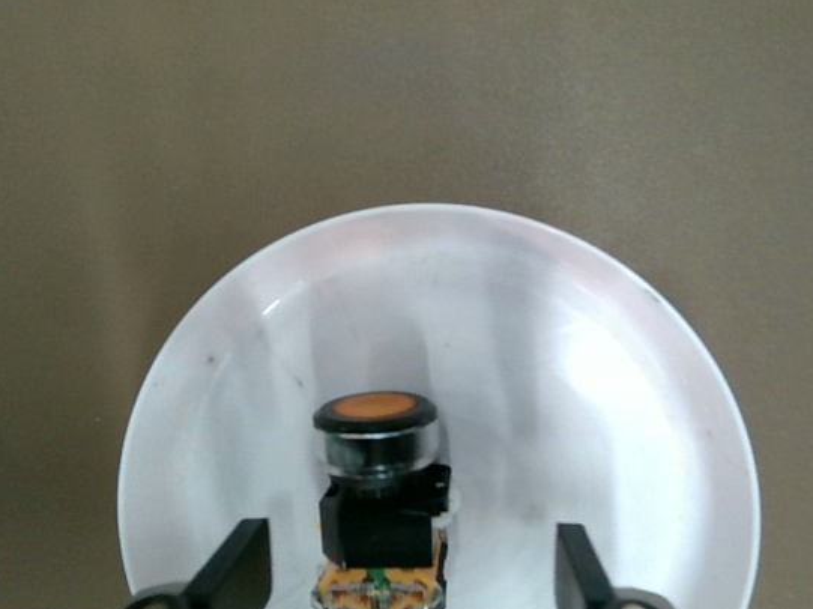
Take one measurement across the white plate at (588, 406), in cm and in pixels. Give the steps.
True size ≈ 17.9 cm
Edges: (123, 448), (749, 448)
Size in pixels = 749 - 123 = 626 px
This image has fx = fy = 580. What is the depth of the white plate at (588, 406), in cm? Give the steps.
Distance = focal length × true size / size in pixels = 580 × 17.9 / 626 = 16.6 cm
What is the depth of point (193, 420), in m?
0.18
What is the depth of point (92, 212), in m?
0.18
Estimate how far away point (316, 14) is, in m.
0.17
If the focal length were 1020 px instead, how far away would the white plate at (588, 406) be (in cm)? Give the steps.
Distance = focal length × true size / size in pixels = 1020 × 17.9 / 626 = 29.2 cm
